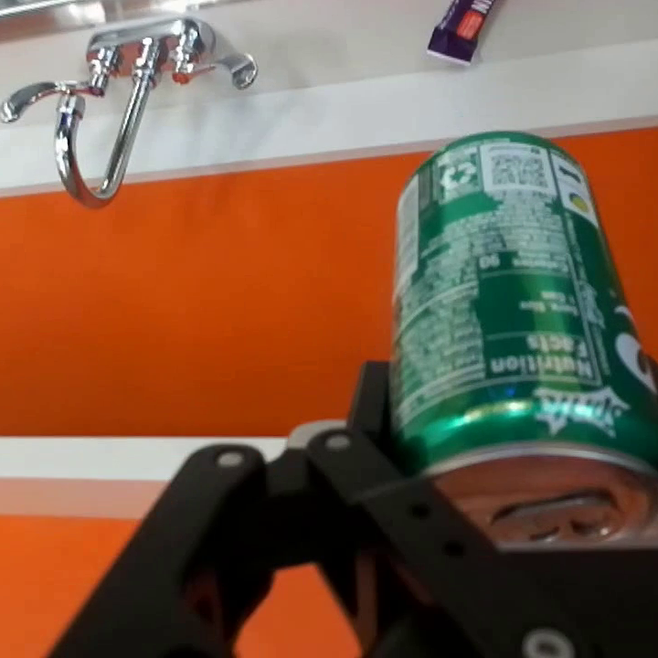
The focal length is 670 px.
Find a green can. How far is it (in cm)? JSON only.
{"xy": [527, 423], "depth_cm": 11.4}
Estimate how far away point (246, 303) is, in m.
0.704
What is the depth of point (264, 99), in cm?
80.1
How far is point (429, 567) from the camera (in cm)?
8.6
